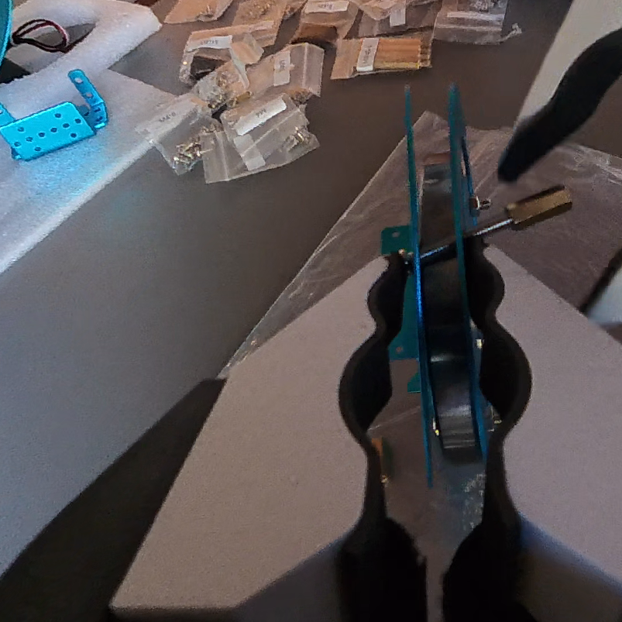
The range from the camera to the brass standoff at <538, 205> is 5.4in.
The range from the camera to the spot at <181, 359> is 11.4in.
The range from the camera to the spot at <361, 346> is 4.0in.
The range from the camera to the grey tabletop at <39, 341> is 12.8in.
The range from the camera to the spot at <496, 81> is 13.1in.
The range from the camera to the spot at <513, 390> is 3.7in.
